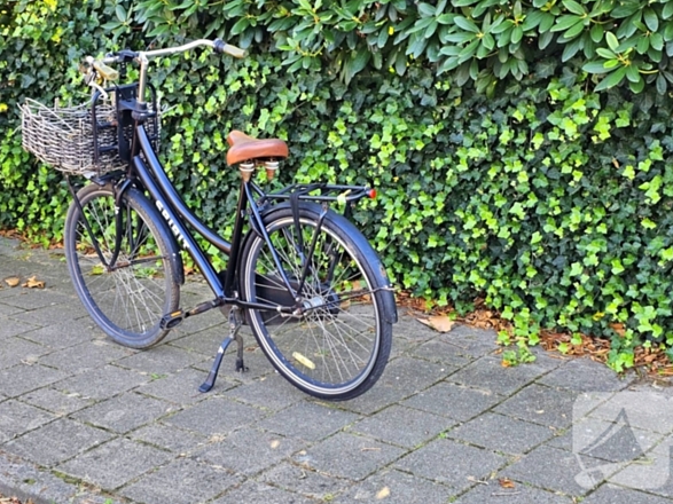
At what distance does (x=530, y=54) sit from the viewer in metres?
4.05

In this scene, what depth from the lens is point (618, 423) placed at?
350 cm

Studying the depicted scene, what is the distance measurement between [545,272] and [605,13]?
1.22m

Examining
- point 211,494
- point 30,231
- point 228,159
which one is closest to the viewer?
point 211,494

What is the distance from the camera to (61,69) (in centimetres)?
588

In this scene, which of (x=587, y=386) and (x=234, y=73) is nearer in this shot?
(x=587, y=386)

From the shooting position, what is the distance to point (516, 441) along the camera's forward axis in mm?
3367

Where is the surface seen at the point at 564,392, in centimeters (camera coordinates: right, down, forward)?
(94, 58, 379)

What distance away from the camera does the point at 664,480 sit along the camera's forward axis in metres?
3.06

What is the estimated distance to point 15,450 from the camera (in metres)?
3.39

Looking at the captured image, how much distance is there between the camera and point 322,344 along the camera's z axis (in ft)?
13.9

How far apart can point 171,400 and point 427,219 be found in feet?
5.20

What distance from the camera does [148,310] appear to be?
182 inches

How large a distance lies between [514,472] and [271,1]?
8.83 ft

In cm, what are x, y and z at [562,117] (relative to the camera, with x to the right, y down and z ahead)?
(98, -59, 401)

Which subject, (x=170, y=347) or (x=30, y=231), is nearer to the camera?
(x=170, y=347)

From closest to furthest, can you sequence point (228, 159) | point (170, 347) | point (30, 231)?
point (228, 159) → point (170, 347) → point (30, 231)

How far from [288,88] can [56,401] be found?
6.75 feet

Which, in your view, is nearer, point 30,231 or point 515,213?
point 515,213

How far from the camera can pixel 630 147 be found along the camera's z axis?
393 centimetres

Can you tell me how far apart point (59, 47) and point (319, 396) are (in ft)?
10.7

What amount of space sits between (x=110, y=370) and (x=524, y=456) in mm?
1887

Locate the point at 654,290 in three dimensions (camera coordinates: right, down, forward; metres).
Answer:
(1.38, 0.17, 3.99)
